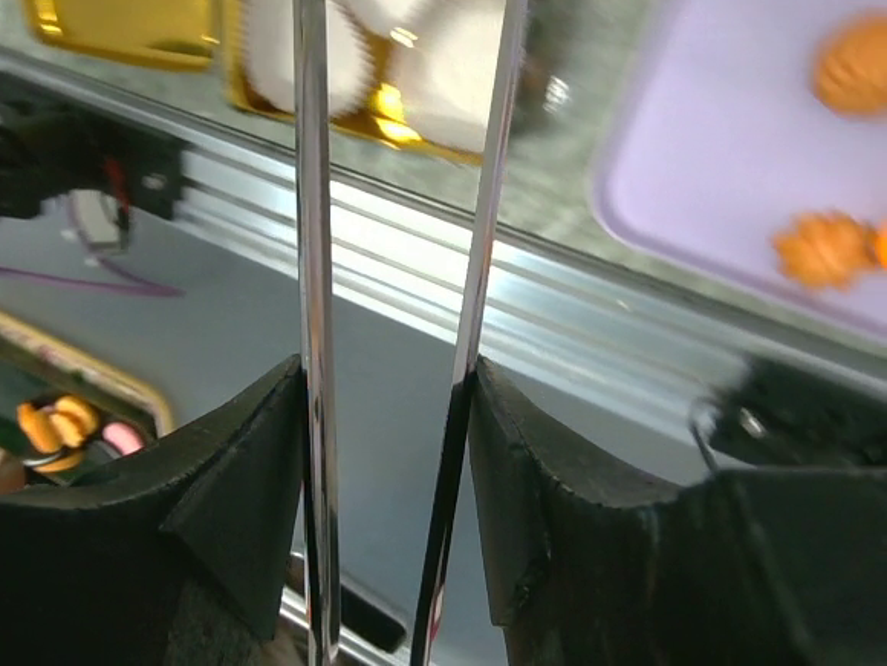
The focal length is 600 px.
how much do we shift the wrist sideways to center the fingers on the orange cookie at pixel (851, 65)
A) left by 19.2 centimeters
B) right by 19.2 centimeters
B
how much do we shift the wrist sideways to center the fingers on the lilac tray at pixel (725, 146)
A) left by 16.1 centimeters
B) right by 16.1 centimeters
B
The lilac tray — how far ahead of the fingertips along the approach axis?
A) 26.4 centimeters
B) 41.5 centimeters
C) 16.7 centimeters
C
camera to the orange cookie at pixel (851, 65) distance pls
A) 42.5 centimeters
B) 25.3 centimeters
B
